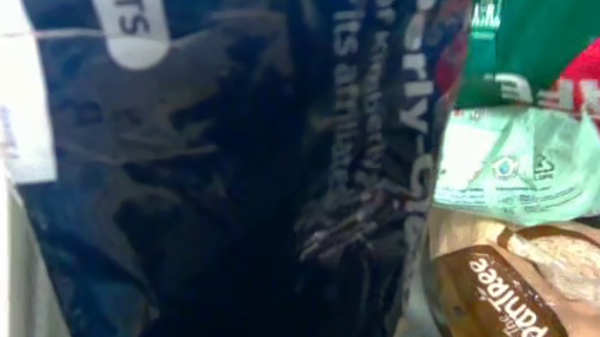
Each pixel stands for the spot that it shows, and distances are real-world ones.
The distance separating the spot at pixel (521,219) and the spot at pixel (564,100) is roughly 0.061 metres.
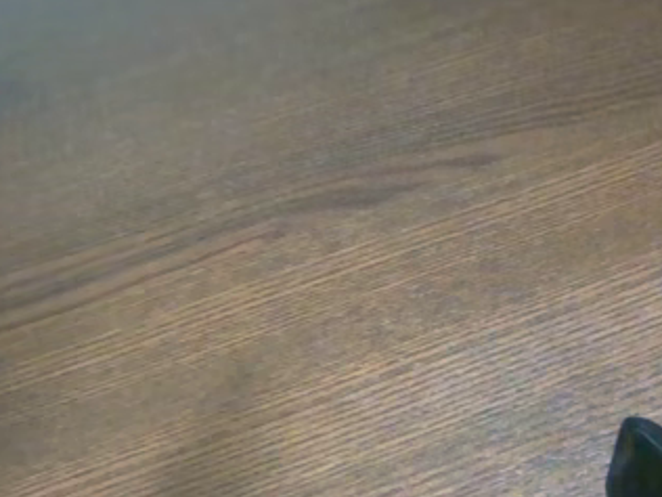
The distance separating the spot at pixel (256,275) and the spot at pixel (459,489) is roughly 0.107 metres.
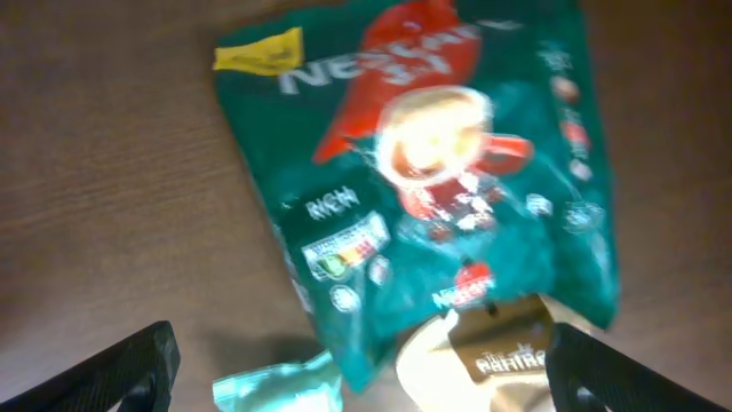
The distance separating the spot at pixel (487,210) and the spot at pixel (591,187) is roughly 0.055 metres.
